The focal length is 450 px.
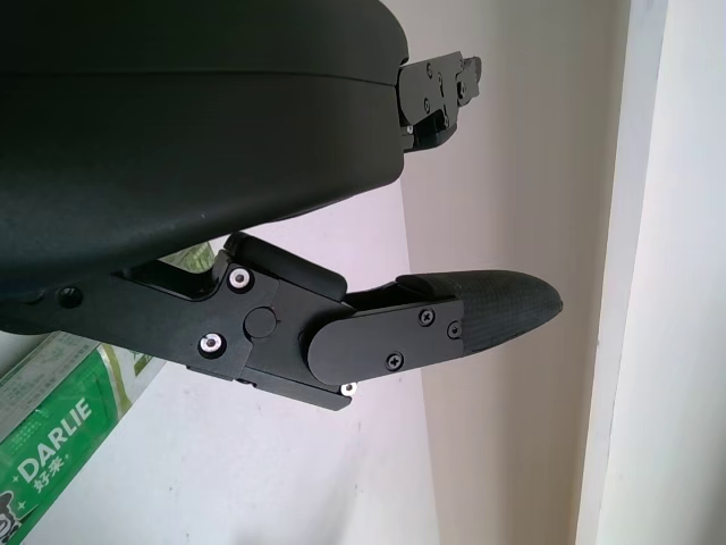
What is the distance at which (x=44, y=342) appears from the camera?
0.461 feet

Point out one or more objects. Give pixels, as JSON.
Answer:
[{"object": "carton", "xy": [57, 437]}]
